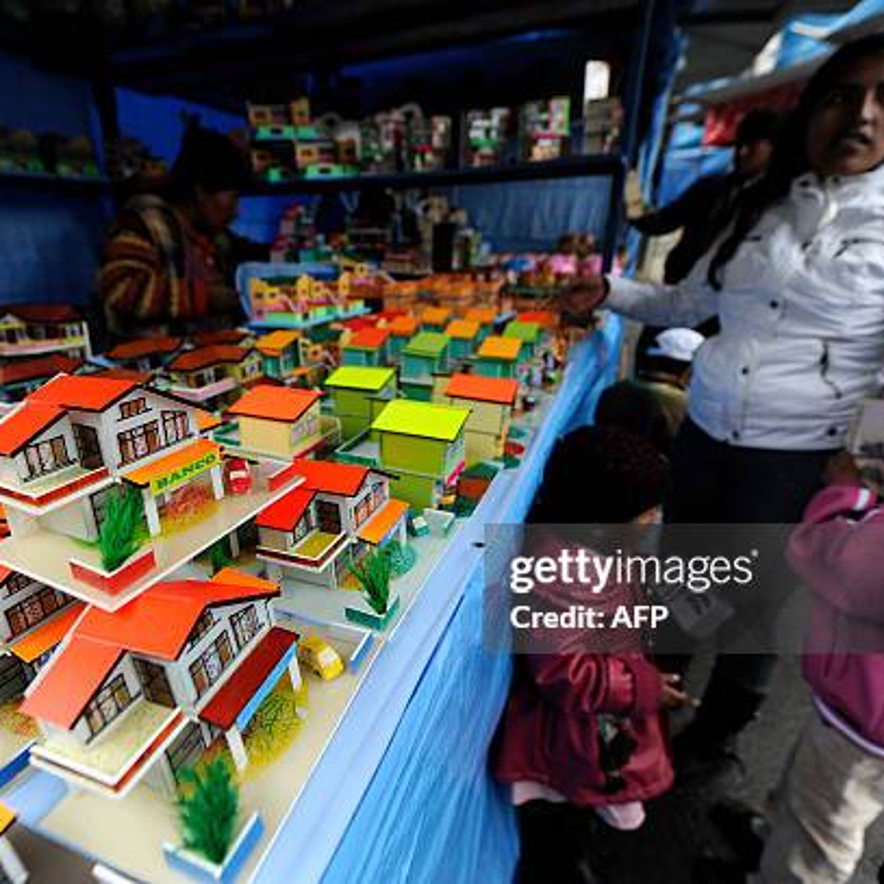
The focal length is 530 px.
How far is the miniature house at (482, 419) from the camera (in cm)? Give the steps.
Edge pixels: (472, 373), (472, 465)
Actual span ≈ 27.1 cm
Apparent span = 465 - 373 = 92 px
Depth = focal length × actual span / apparent span = 530 × 27.1 / 92 = 156.1 cm
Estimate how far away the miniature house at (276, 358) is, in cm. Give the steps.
Edge pixels: (279, 329), (279, 380)
Actual span ≈ 19.2 cm
Apparent span = 380 - 329 = 51 px
Depth = focal length × actual span / apparent span = 530 × 19.2 / 51 = 199.5 cm
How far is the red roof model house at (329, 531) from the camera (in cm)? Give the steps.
Edge pixels: (254, 525), (403, 525)
Actual span ≈ 30.1 cm
Apparent span = 403 - 254 = 149 px
Depth = focal length × actual span / apparent span = 530 × 30.1 / 149 = 107.1 cm
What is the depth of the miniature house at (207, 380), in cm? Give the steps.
Edge pixels: (164, 381), (261, 370)
Actual span ≈ 33.0 cm
Apparent span = √((261 - 164)² + (381 - 370)²) = 98 px
Depth = focal length × actual span / apparent span = 530 × 33.0 / 98 = 178.5 cm
